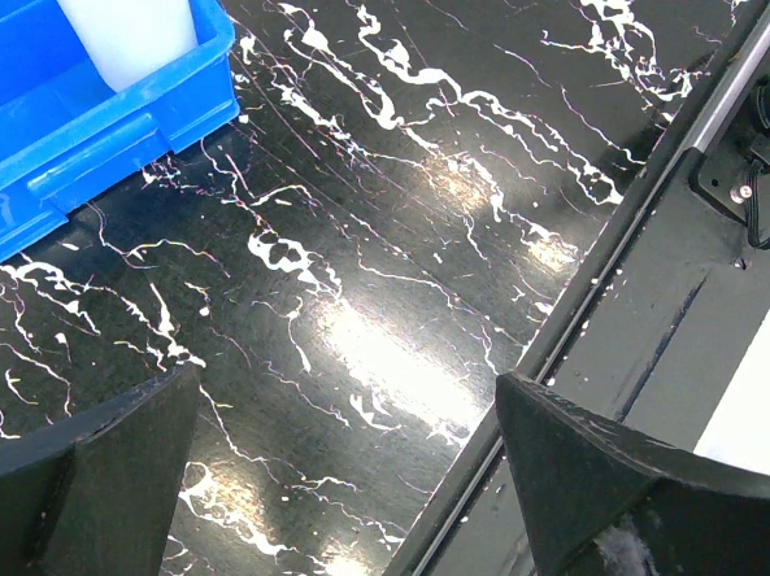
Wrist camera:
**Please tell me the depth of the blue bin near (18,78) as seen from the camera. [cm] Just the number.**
31.4

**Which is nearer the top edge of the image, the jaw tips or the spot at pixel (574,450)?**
the jaw tips

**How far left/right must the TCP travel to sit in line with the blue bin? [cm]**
21.1 to the left

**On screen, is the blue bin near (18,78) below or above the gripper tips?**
above

